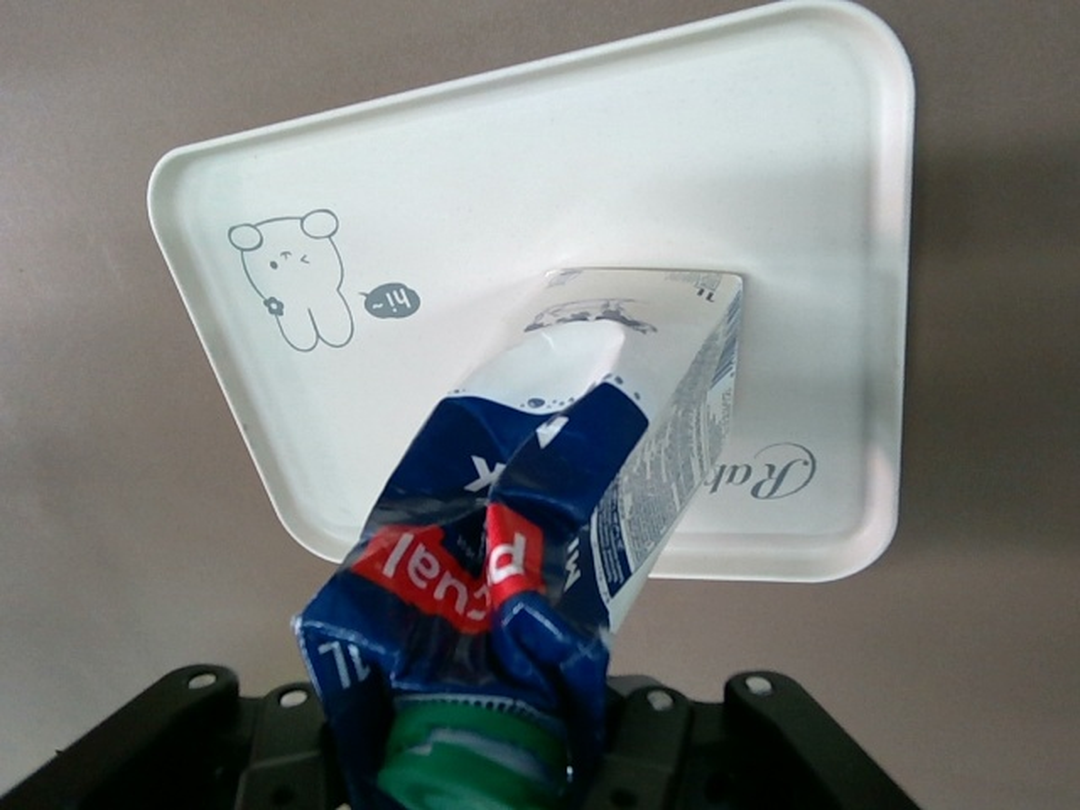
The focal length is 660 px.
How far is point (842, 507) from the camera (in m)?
0.275
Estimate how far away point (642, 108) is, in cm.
22.7
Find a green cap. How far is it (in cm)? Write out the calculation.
Location: (456, 755)
Opposite edges: (387, 755), (566, 755)
Apparent size = 566 - 387 = 179 px
Actual size: about 2.7 cm
Distance = focal length * actual size / apparent size = 660 * 2.7 / 179 = 10.0 cm
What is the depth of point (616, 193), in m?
0.243
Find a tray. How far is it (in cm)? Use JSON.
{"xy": [736, 142], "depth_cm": 22.3}
